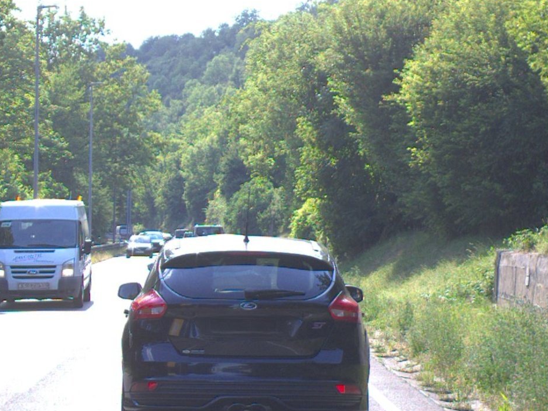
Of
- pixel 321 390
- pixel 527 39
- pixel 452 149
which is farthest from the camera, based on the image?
pixel 452 149

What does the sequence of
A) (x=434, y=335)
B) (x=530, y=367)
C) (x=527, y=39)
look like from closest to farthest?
1. (x=530, y=367)
2. (x=434, y=335)
3. (x=527, y=39)

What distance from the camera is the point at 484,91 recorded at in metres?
44.7

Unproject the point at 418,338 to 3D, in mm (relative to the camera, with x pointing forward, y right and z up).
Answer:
(27693, 1990, -1812)

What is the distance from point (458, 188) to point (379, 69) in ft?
25.3

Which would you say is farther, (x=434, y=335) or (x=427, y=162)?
(x=427, y=162)

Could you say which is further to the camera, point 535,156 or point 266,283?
point 535,156

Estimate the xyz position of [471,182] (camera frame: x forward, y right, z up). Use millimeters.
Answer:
(45950, 4514, 536)

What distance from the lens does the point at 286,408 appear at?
45.3 feet

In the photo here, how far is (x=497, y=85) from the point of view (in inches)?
1744

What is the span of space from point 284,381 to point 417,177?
40.7 meters

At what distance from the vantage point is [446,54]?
4688 centimetres

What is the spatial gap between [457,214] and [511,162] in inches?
286

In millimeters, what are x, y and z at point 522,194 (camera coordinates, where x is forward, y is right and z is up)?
(44502, 5490, 238)

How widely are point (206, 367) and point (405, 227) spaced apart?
4819cm

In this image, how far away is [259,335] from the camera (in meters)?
13.7

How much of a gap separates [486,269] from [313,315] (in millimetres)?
24977

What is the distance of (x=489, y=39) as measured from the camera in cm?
4329

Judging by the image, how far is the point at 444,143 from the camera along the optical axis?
47102 mm

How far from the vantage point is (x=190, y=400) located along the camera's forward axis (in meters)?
13.6

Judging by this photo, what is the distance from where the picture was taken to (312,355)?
44.7ft

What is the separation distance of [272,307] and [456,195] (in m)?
37.8
